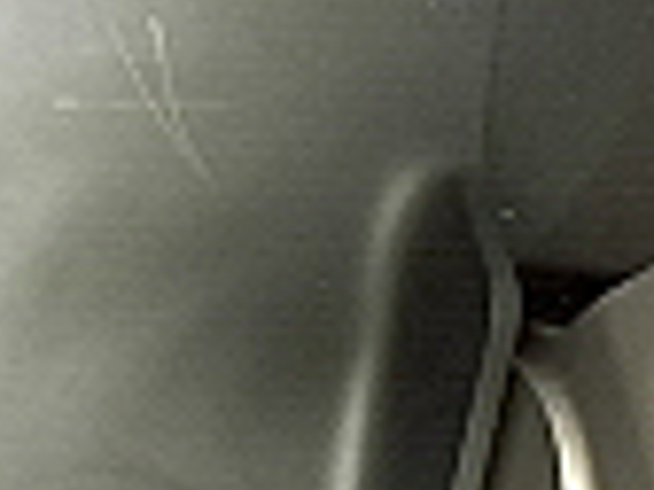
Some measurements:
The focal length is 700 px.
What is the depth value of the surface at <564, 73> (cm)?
33
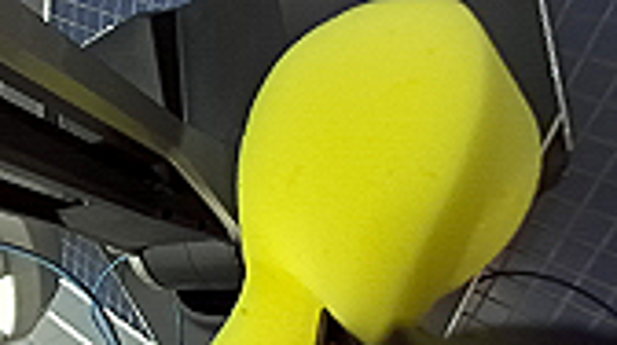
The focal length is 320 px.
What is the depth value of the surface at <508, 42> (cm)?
28
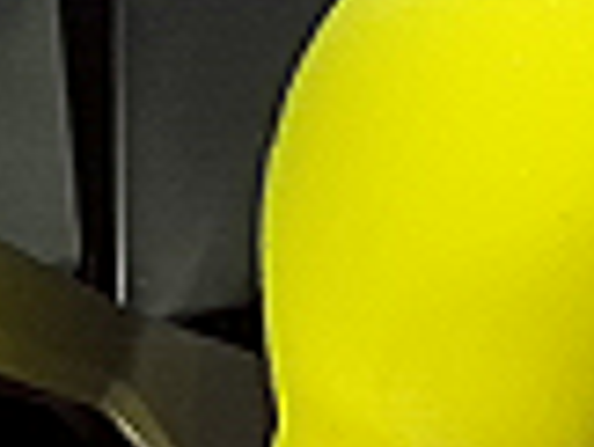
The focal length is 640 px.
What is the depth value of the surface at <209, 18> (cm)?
43
